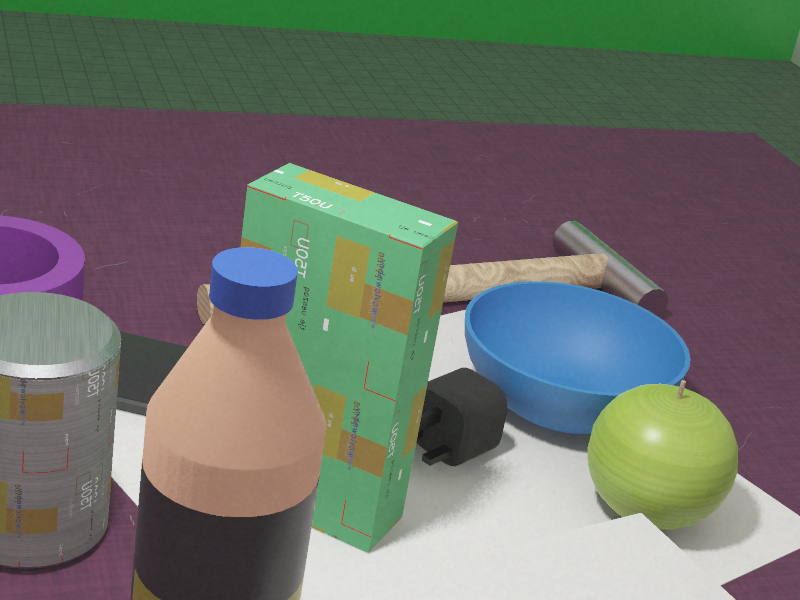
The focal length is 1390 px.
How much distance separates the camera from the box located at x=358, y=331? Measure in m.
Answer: roughly 0.646 metres
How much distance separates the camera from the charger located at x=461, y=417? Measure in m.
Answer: roughly 0.751 metres
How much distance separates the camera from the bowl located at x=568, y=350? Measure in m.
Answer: roughly 0.885 metres
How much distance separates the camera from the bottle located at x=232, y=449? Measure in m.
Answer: roughly 0.488 metres
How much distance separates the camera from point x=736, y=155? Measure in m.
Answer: roughly 1.313 metres
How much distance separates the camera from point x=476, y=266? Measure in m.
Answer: roughly 0.947 metres
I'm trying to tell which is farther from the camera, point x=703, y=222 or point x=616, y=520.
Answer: point x=703, y=222
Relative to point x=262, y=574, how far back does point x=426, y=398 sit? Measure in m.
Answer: roughly 0.252 metres
